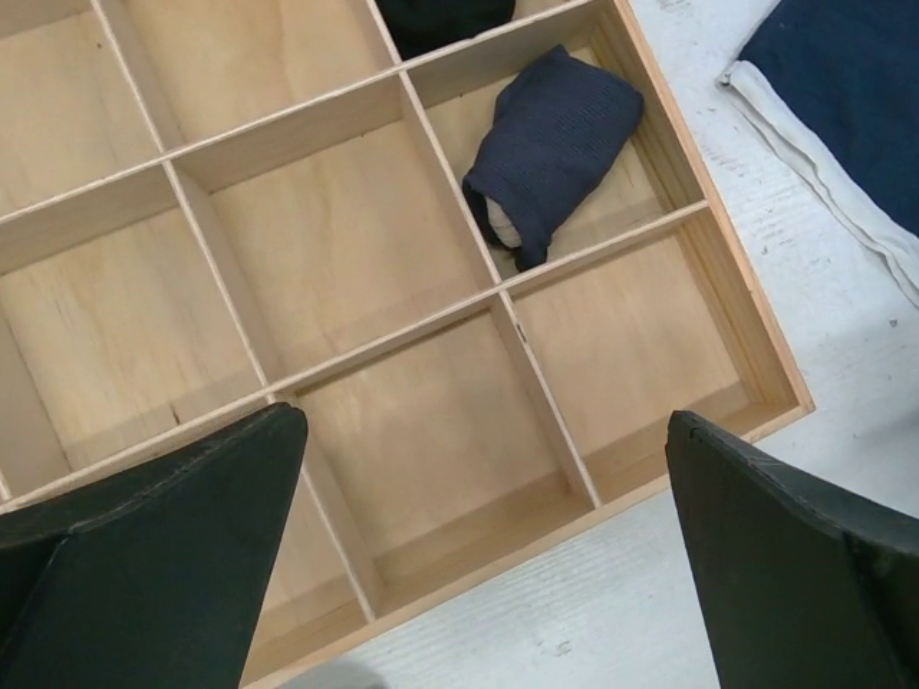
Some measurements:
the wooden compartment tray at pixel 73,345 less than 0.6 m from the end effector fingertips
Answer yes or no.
Yes
